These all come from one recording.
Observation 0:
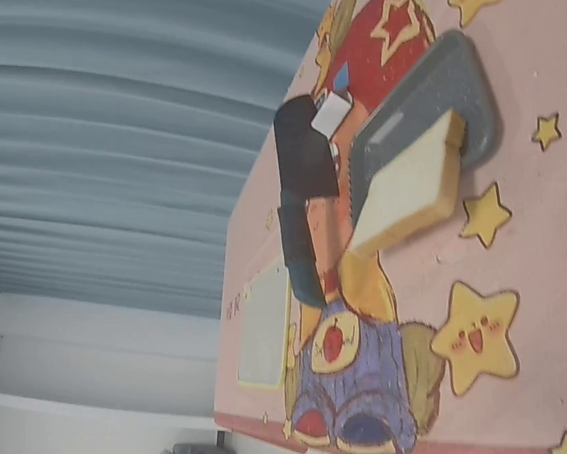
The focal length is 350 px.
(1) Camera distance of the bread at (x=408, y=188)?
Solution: 0.227 m
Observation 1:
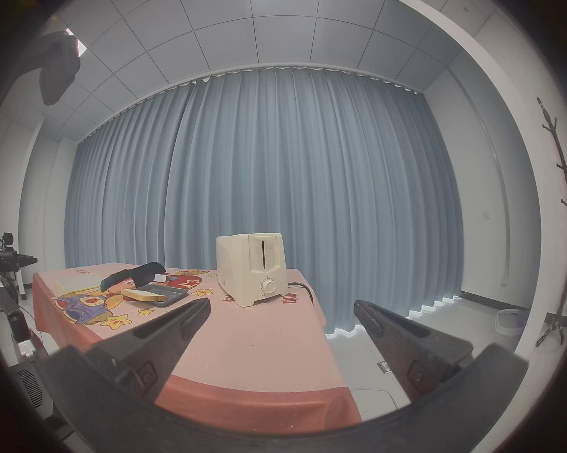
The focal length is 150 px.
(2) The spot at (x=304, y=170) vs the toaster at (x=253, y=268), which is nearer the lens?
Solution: the toaster at (x=253, y=268)
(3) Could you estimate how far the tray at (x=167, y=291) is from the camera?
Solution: 0.349 m
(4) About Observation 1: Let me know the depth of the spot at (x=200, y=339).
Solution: 0.186 m
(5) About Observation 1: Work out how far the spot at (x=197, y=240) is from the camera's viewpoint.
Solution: 1.216 m
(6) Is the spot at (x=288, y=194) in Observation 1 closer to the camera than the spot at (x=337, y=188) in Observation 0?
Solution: no
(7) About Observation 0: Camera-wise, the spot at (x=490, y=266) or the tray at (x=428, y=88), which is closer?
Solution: the spot at (x=490, y=266)
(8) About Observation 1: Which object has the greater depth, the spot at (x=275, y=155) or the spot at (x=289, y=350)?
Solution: the spot at (x=275, y=155)
